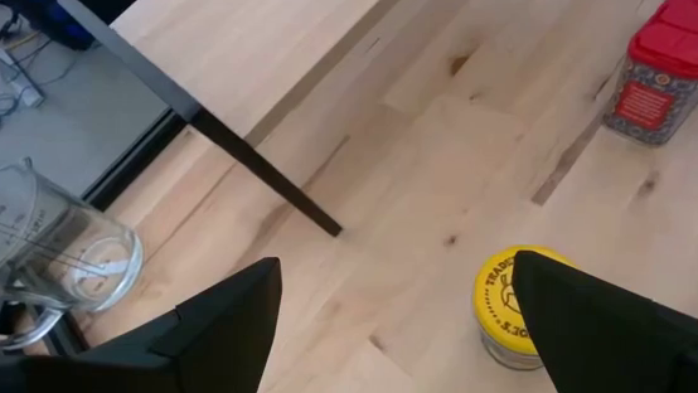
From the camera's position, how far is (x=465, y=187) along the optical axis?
1.073 feet

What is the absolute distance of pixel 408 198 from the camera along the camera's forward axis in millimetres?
339

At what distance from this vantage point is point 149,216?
426mm

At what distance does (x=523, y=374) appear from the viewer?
0.258 m

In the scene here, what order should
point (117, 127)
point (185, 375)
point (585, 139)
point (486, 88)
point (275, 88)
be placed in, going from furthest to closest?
1. point (117, 127)
2. point (486, 88)
3. point (585, 139)
4. point (275, 88)
5. point (185, 375)

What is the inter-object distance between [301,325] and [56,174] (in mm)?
1918

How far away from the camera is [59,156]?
71.74 inches

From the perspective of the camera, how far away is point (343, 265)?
0.332 metres

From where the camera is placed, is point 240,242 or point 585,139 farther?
point 240,242

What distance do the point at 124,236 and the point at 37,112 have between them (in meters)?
2.145

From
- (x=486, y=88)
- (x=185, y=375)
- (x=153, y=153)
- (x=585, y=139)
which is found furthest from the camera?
(x=153, y=153)

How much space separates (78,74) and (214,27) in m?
2.252

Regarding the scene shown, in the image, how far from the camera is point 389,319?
0.988 ft

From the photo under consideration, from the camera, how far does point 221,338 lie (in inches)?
3.00

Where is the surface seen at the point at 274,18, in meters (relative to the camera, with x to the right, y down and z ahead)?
(-0.047, -0.113, 0.260)

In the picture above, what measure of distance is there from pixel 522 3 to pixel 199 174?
363 millimetres

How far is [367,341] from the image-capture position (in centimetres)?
30.0

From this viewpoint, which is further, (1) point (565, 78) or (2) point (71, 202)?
(2) point (71, 202)

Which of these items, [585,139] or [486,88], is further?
[486,88]

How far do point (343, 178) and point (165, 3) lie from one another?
0.640 feet

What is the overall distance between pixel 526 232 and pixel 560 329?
0.761ft

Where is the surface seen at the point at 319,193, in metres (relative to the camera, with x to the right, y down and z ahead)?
(-0.026, -0.003, 0.369)

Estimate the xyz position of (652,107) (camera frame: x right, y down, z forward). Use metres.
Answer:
(0.202, -0.059, 0.266)
